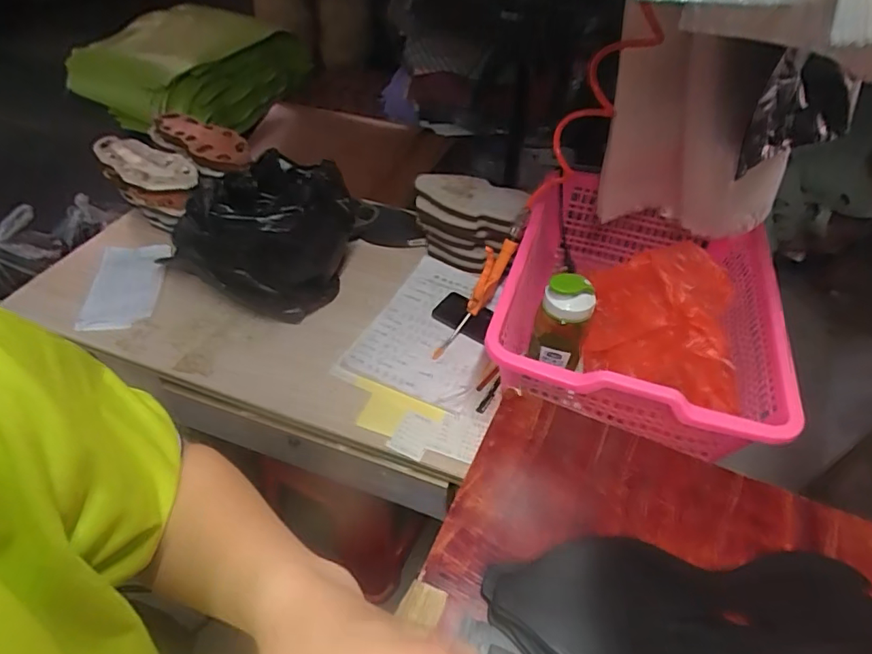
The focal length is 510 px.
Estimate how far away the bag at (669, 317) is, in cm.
68.9
